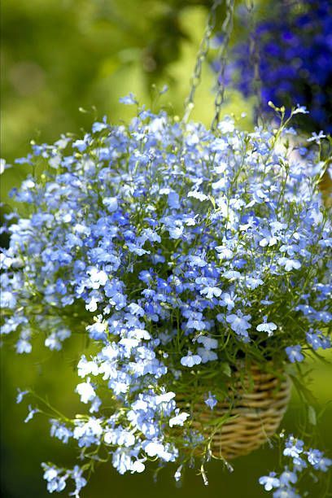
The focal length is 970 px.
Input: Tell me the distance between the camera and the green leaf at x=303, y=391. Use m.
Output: 1.25
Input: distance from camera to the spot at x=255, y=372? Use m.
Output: 1.23
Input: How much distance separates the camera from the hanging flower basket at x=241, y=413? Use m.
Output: 1.20
